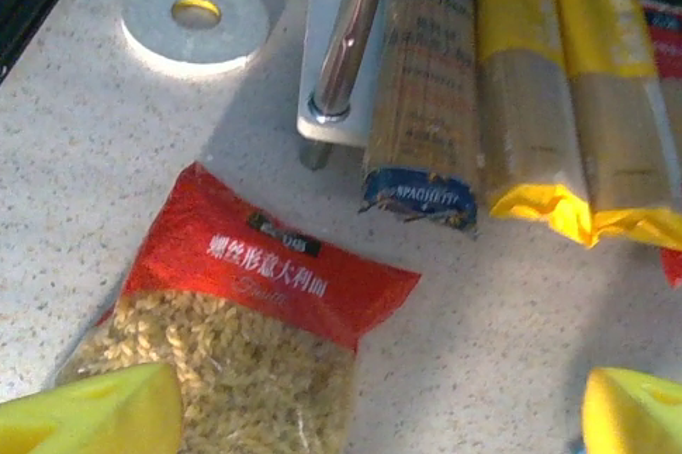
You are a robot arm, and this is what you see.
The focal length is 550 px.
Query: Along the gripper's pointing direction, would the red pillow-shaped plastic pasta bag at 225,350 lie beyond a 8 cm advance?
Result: yes
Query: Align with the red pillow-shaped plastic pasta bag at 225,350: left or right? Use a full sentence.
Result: Relative to the gripper, the red pillow-shaped plastic pasta bag at 225,350 is on the left.
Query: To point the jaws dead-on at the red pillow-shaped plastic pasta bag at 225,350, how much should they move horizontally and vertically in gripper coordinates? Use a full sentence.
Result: The alignment correction needed for the red pillow-shaped plastic pasta bag at 225,350 in the end effector's frame is 8.6 cm left and 14.3 cm down.
